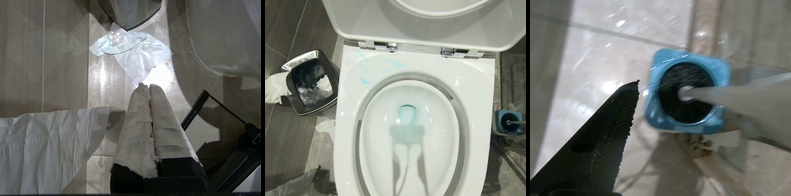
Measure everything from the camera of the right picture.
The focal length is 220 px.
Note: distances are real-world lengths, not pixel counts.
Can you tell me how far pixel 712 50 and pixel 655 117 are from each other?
0.661ft

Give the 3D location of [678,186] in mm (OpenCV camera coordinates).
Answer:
(38, 186, 459)

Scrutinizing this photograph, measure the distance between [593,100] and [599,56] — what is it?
3.33 inches

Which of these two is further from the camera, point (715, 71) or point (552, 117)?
point (552, 117)

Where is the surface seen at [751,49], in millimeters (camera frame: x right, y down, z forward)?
(194, -105, 450)

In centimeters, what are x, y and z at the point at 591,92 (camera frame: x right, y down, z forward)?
(-12.7, -0.9, 43.8)

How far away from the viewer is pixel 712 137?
1.079ft

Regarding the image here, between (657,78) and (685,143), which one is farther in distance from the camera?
(685,143)

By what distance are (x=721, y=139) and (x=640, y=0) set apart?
314mm

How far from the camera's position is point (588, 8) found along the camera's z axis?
437 mm

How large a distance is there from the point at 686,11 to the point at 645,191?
1.240 feet

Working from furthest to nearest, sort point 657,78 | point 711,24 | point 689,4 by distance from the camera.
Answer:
1. point 689,4
2. point 711,24
3. point 657,78

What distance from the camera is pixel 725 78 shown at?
0.921ft

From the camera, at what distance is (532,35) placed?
1.400 feet

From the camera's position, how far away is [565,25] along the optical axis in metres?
0.433

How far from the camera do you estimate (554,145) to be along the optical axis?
0.430 meters

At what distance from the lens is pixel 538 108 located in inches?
16.84

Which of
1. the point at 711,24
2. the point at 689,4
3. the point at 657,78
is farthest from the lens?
the point at 689,4

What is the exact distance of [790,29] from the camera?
459mm

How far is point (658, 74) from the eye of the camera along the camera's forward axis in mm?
275

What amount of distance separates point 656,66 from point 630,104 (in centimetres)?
16.6

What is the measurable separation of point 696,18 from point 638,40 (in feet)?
0.392

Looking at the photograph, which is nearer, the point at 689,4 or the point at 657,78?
the point at 657,78
